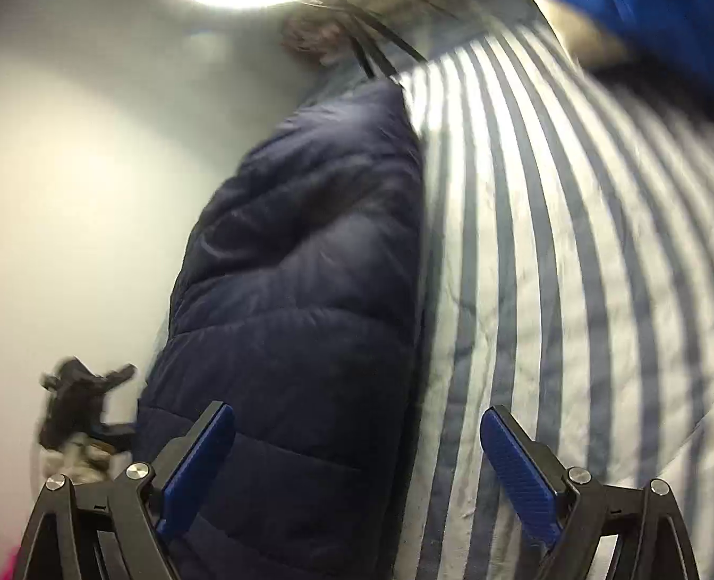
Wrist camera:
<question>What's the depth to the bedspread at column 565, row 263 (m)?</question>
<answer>Close to 0.121 metres.</answer>
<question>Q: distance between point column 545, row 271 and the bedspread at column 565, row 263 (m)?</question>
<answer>Straight line: 0.010 metres.</answer>
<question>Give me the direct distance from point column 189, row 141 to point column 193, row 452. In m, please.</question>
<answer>About 0.747 metres, straight-line.</answer>
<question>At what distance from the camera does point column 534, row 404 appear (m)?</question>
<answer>Maybe 0.107 metres.</answer>
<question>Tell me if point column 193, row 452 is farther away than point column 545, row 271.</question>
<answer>no</answer>
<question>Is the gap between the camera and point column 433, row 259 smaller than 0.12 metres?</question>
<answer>no</answer>
